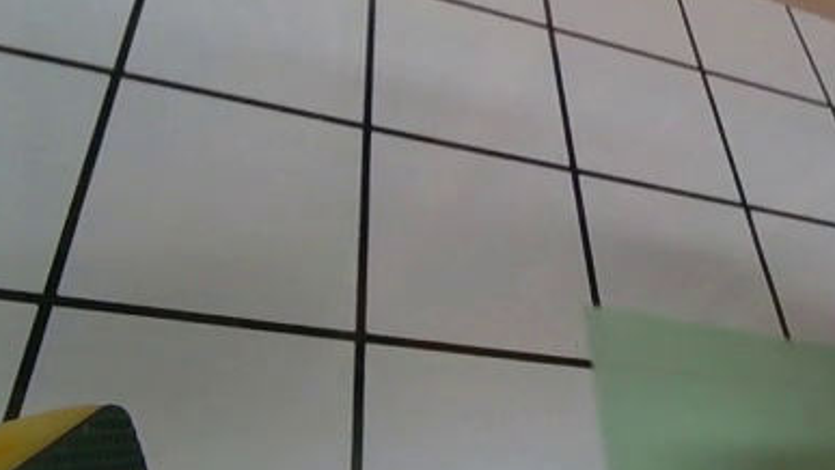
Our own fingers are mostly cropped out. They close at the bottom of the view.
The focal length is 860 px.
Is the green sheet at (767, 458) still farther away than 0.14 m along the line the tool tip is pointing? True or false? true
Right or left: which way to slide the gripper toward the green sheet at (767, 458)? right
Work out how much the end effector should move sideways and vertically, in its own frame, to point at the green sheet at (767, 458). right by 0.089 m, down by 0.195 m
